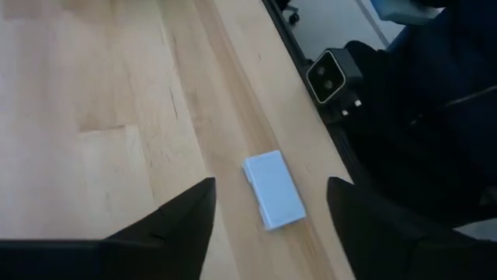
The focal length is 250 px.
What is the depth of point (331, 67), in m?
0.25
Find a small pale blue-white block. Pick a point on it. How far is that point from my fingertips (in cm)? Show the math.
Where the fingertips would meet: pixel (274, 186), depth ≈ 11.0 cm
Small pale blue-white block: pixel (282, 210), depth ≈ 20.1 cm
Forward = object depth - fingertip depth = 20.1 - 11.0 = 9.1 cm
Right of the fingertips ≈ 1.5 cm
Down from the fingertips ≈ 3.5 cm
Distance = √(forward² + right² + down²) = √(9.1² + 1.5² + 3.5²) = 9.9 cm
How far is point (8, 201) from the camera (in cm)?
16.4
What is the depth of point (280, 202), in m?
0.20
